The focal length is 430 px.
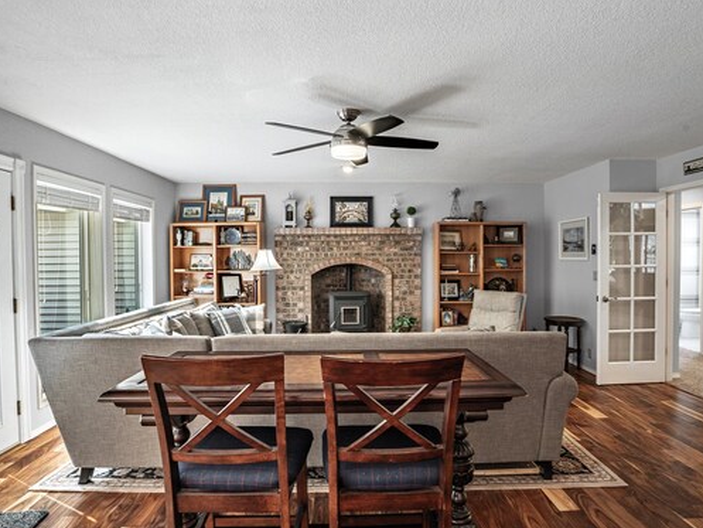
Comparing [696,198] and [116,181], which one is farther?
[696,198]

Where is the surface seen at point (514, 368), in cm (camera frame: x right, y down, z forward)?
(91, 59, 242)

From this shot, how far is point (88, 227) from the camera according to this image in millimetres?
4016

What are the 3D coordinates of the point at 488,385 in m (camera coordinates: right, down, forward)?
(0.54, 0.48, 1.71)

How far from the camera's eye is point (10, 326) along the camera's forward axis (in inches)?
119

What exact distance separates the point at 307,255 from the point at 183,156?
6.97 ft

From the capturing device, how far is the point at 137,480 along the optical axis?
101 inches

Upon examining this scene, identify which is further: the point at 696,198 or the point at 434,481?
the point at 696,198

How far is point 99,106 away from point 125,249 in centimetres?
219

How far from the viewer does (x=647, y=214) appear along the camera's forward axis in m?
4.43

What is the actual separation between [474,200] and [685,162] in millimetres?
2454

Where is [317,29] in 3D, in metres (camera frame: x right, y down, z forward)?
(-0.15, -1.05, 1.94)

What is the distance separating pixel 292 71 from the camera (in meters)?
2.37

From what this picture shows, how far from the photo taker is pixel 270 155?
423 centimetres

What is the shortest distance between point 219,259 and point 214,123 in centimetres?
289

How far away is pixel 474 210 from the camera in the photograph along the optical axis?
6.01 meters

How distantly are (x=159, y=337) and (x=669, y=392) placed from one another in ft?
14.7

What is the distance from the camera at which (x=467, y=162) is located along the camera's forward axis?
4.71m

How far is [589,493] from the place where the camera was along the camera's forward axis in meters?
2.35

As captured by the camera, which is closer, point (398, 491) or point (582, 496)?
point (398, 491)

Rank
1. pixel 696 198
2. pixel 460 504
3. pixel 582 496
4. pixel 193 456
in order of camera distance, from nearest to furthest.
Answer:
pixel 193 456 < pixel 460 504 < pixel 582 496 < pixel 696 198

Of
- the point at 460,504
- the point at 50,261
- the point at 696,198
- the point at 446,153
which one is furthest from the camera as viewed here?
the point at 696,198

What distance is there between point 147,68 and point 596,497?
3326mm
